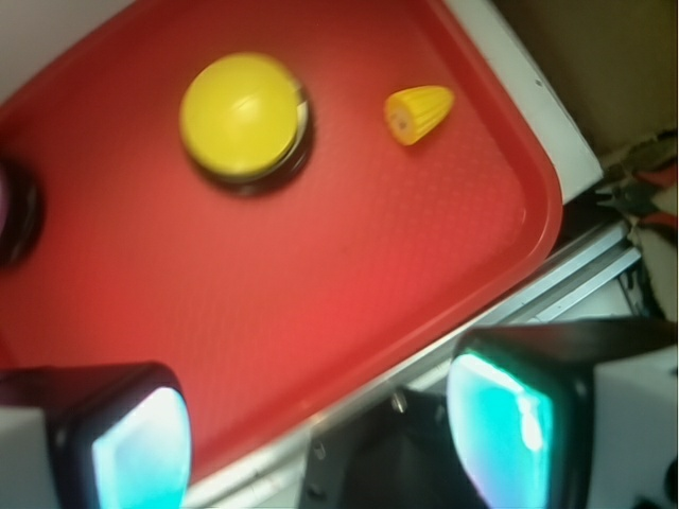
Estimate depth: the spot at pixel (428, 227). 9.3 in
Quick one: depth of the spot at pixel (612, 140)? 9.1 in
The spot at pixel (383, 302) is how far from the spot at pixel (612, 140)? 8.0 in
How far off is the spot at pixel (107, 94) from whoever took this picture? 9.3 in
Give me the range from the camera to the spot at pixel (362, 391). 8.9 in
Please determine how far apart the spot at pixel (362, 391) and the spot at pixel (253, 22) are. 10.4 in
